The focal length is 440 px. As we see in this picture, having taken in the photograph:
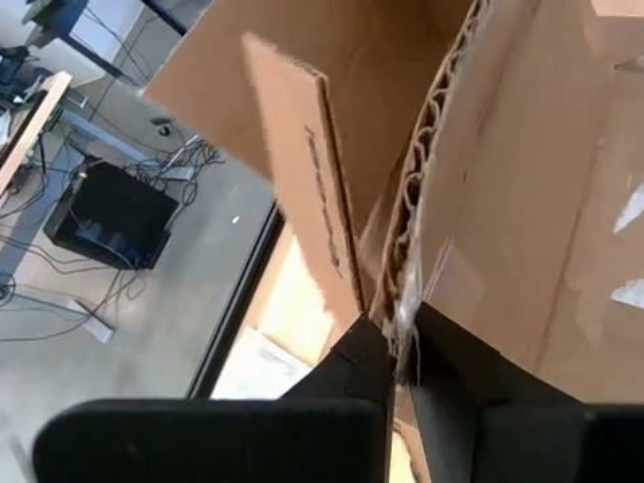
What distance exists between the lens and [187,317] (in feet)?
6.61

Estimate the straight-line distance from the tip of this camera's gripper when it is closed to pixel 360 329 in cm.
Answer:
2.6

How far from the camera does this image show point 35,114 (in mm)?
1902

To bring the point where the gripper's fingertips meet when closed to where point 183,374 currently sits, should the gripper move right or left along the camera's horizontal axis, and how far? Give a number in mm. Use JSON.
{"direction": "left", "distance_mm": 602}

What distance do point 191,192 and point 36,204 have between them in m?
0.74

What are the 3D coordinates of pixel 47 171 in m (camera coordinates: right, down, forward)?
(-1.386, -0.356, 2.282)

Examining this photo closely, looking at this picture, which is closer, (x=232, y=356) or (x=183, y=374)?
(x=232, y=356)

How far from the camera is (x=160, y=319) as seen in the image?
2.15 metres

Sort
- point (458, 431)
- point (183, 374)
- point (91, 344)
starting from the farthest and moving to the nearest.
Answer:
point (91, 344)
point (183, 374)
point (458, 431)

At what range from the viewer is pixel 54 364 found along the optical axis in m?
2.60

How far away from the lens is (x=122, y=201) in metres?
2.26

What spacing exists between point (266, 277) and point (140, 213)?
1993 mm

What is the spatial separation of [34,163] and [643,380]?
2.68 m

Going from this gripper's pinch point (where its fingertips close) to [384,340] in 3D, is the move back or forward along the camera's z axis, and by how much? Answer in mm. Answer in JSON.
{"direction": "back", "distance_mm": 28}

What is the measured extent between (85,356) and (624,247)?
106.27 inches

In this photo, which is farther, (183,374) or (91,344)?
(91,344)

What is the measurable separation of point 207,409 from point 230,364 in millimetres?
496

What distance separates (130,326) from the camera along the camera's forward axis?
2275 mm

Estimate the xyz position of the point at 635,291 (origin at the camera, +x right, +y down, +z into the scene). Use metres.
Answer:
(0.190, 0.030, 0.248)

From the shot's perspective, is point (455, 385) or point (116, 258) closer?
point (455, 385)

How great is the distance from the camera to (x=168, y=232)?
243.9cm

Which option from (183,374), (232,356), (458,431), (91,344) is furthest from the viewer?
(91,344)

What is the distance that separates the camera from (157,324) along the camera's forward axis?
2.14 meters

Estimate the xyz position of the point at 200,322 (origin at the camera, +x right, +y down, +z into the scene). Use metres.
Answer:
(-0.531, 0.358, 1.945)

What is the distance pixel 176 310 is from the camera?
2092 millimetres

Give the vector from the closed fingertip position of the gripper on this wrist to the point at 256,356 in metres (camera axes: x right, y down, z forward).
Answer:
(-0.089, 0.107, 0.378)

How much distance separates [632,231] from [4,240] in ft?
8.65
